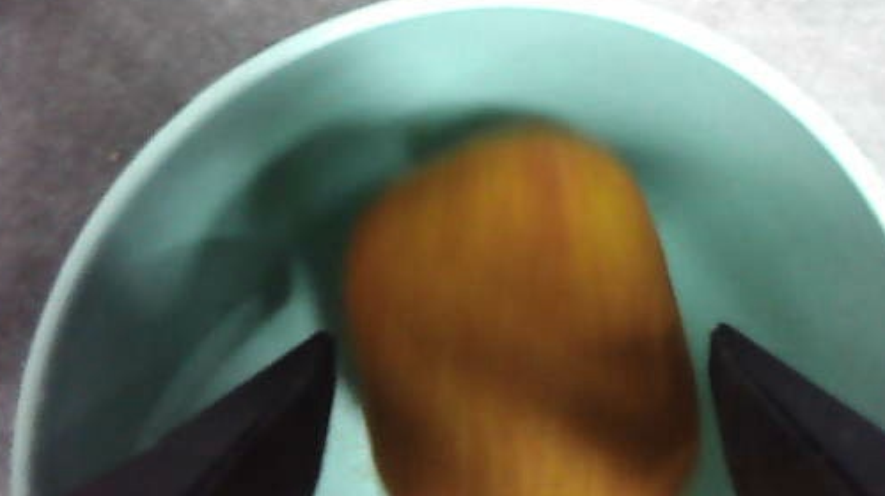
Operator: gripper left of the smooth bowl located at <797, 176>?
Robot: yes
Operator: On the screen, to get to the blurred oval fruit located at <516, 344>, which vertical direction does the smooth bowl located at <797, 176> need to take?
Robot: down
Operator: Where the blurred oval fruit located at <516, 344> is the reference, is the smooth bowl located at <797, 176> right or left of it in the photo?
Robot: right
